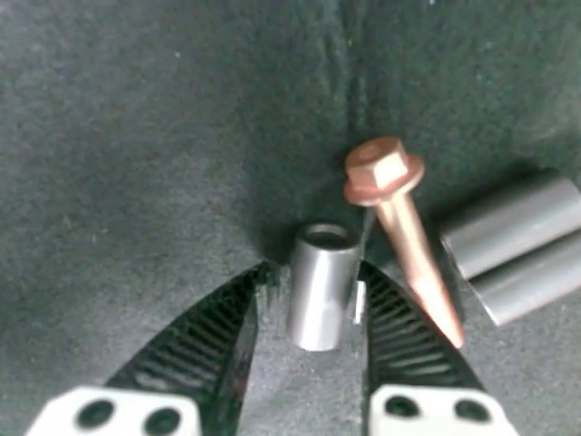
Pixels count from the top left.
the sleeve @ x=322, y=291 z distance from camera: 12.1 centimetres
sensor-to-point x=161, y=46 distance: 11.9 centimetres
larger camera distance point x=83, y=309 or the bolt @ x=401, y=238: Point x=83, y=309
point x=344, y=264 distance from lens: 11.9 centimetres
